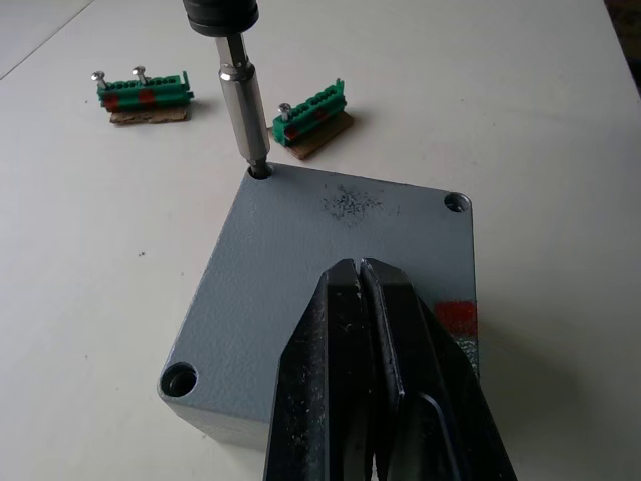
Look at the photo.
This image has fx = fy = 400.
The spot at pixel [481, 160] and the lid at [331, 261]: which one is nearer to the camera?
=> the lid at [331, 261]
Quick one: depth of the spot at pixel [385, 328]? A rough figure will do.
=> Maybe 7 centimeters.
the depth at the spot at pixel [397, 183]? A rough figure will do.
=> The spot at pixel [397, 183] sits about 13 centimeters away.
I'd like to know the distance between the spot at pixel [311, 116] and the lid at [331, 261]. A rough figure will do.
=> About 13 centimeters apart.
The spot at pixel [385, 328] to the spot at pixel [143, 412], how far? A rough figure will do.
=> About 11 centimeters.
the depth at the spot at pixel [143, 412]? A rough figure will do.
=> Depth: 14 centimeters.
